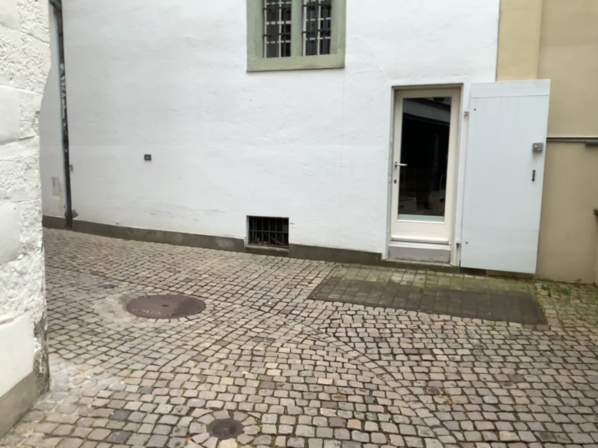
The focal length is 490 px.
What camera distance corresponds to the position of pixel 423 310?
478cm

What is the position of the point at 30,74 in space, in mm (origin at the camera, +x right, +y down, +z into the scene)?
(-1405, -798, 2629)

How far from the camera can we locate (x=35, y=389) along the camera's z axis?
9.23 feet

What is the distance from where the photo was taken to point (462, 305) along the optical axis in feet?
16.1

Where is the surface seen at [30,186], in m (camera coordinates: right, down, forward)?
(-1.45, -0.21, 2.72)

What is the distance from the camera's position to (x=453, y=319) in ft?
14.7

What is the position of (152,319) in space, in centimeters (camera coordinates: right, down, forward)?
(-122, 82, 424)

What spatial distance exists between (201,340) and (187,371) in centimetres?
55

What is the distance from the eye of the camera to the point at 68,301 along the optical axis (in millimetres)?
4516

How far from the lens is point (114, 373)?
3.19 meters

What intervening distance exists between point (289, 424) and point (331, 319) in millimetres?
1833

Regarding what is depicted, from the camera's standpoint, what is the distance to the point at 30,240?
274cm

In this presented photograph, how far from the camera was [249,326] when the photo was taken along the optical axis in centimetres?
425

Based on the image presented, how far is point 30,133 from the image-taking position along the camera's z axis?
268 centimetres

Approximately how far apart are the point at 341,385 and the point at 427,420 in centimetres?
61

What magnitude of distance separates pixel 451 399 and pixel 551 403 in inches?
23.7

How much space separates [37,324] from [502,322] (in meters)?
3.70
